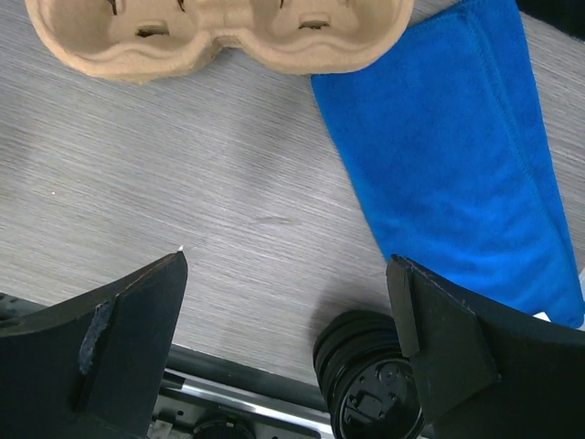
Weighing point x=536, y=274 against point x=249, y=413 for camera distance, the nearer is point x=536, y=274.
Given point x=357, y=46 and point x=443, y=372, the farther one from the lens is point x=357, y=46.
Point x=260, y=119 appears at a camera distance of 0.278m.
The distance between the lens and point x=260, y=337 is 0.339m.
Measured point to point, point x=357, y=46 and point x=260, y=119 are 0.100m apart.
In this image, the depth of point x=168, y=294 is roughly 0.128m.
